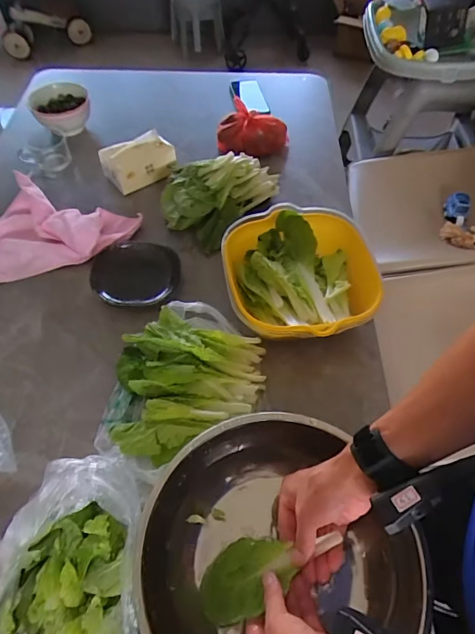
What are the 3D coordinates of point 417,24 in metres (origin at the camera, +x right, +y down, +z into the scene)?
(0.608, -0.986, 1.418)

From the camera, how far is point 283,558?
1.580 feet

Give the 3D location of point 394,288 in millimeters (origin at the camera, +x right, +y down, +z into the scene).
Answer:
(411, -75, 1100)

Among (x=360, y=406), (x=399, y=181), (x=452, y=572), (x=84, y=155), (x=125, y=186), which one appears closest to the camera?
(x=452, y=572)

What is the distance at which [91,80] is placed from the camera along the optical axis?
1.044m

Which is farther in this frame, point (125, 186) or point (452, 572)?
point (125, 186)

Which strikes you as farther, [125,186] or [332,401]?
[125,186]

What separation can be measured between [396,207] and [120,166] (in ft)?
3.059

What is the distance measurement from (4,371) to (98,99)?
0.737 metres

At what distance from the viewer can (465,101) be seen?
1407 millimetres

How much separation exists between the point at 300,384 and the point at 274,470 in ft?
0.458

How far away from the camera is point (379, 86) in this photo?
182.7cm

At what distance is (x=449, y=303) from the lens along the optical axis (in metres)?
1.040

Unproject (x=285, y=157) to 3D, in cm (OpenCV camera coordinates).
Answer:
(11.2, -37.0, 97.5)

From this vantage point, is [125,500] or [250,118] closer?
[125,500]

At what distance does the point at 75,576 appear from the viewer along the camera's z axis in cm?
46.7

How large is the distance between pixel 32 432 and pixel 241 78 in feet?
3.303

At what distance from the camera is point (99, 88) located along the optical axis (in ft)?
3.400

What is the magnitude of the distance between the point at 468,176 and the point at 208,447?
4.203 feet

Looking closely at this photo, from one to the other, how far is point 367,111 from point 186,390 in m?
1.729

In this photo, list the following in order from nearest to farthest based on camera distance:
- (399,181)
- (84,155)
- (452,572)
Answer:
(452,572), (84,155), (399,181)

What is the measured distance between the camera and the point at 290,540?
0.491 meters

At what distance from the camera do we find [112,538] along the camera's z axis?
0.508 metres
